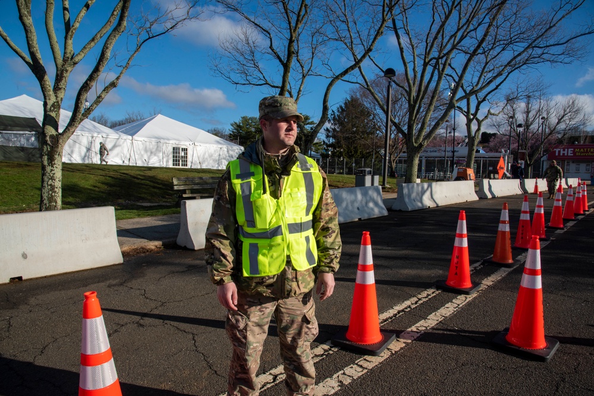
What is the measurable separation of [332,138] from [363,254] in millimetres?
51917

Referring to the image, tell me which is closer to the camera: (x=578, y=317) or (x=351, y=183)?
(x=578, y=317)

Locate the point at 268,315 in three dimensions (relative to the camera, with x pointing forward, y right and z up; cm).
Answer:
(221, -16, -67)

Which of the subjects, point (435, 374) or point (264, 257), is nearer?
point (264, 257)

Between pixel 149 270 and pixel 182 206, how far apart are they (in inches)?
57.2

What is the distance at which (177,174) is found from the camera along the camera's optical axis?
19.2m

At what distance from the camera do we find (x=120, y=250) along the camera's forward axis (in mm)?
6391

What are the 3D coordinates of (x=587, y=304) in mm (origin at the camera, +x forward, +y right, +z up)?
(4328, 3241, -1185)

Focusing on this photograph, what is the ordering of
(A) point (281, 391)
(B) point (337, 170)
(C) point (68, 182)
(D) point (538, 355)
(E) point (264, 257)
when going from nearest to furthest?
(E) point (264, 257) → (A) point (281, 391) → (D) point (538, 355) → (C) point (68, 182) → (B) point (337, 170)

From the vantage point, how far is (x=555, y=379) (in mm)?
2820

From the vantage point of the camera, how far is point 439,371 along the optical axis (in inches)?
115

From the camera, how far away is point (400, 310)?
13.4 ft

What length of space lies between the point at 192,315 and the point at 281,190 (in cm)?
240

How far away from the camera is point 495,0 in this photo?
1554cm

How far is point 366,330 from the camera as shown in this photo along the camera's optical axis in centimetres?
329

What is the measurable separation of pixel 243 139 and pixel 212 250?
55.9 m

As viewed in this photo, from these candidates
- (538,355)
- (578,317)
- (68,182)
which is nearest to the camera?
(538,355)

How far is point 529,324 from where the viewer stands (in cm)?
326

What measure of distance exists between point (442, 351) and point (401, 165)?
49.0 meters

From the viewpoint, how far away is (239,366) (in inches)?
86.0

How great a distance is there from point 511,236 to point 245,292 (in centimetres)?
788

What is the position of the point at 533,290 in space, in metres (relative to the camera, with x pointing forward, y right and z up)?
(3.31, 2.02, -0.78)

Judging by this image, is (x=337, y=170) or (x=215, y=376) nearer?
(x=215, y=376)
